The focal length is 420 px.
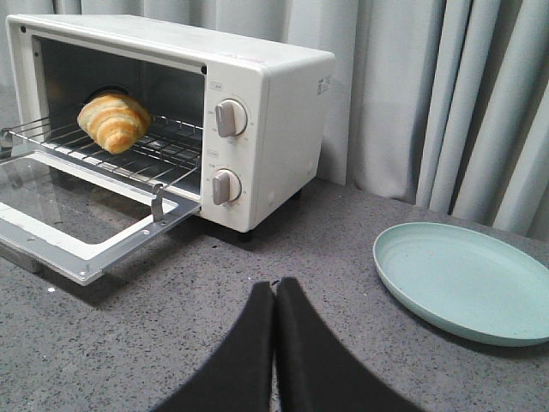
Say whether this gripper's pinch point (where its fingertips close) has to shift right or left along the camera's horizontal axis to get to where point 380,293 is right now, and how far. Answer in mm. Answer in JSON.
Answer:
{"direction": "right", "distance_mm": 107}

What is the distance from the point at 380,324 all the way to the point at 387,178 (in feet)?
1.078

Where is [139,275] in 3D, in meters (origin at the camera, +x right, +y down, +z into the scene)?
(-0.139, 0.079, 0.423)

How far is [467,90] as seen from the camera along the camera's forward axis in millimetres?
578

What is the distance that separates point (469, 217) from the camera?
2.076ft

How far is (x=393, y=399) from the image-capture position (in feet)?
0.202

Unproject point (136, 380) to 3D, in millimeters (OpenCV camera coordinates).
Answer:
(-104, 136, 314)

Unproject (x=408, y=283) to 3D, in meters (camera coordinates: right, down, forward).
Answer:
(0.142, 0.094, 0.457)

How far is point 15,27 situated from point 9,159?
16.0cm

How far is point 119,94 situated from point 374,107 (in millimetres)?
368

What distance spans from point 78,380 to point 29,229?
0.580 ft

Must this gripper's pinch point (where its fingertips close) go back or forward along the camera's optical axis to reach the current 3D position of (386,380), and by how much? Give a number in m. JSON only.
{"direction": "forward", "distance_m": 0.224}

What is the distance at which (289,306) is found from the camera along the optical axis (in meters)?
0.095

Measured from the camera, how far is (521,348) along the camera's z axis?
1.283ft

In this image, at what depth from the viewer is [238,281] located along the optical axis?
433 millimetres

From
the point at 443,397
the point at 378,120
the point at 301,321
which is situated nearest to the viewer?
the point at 301,321

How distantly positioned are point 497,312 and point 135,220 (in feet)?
1.362

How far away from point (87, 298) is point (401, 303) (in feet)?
0.992

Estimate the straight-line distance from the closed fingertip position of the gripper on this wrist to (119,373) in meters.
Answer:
0.254

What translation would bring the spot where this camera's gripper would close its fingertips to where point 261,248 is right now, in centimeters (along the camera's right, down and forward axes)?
(-2.0, 2.9, 37.5)

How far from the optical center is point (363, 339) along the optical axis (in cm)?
37.9

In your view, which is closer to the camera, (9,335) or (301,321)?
(301,321)

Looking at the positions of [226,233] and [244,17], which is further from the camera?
[244,17]

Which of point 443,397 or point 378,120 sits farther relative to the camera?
point 378,120

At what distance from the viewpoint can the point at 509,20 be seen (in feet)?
1.805

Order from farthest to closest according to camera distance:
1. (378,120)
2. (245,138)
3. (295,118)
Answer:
(378,120) → (295,118) → (245,138)

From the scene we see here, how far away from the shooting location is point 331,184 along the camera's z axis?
68.5 centimetres
